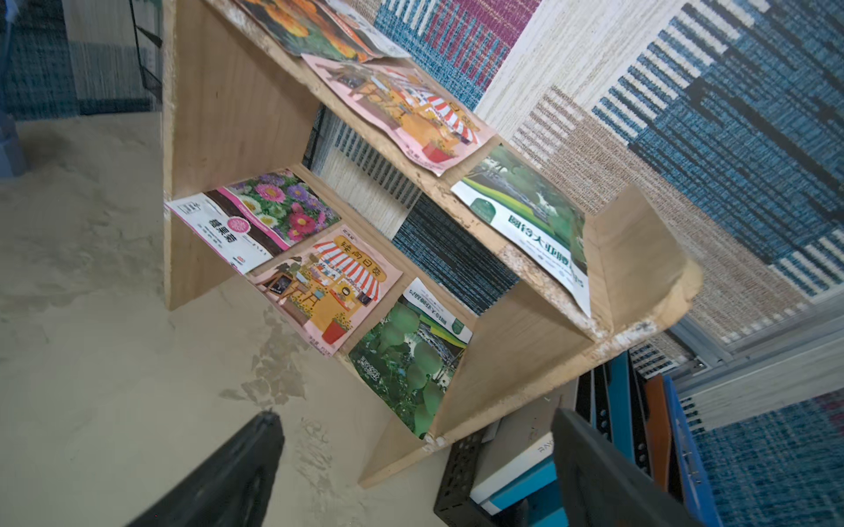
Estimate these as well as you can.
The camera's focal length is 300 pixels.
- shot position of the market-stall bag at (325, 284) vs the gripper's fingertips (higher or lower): higher
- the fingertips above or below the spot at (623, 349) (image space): below
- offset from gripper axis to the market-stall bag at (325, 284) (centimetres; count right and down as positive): [-11, 10]
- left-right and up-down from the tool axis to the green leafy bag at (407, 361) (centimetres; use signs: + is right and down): [-1, 17]
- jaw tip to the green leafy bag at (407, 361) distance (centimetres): 27
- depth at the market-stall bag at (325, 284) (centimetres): 36
